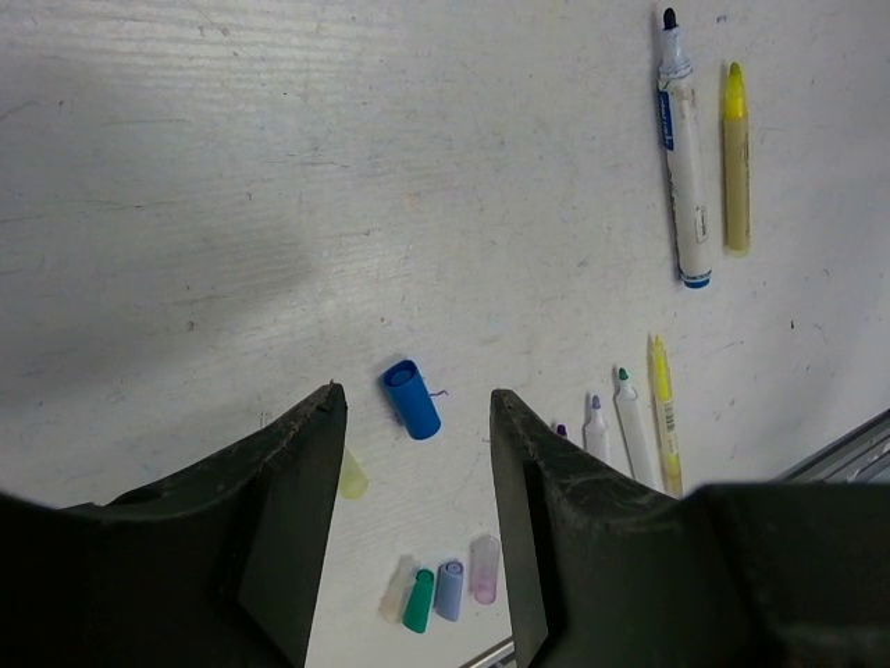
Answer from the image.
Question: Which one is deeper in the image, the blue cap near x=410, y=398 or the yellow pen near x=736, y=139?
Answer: yellow pen

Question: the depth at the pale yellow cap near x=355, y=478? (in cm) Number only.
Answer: 22.6

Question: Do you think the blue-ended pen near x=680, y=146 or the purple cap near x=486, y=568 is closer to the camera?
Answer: blue-ended pen

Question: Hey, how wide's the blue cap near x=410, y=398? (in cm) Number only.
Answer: 1.5

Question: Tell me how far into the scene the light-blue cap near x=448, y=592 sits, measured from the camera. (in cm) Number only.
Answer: 28.2

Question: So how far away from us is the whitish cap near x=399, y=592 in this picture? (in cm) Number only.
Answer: 27.2

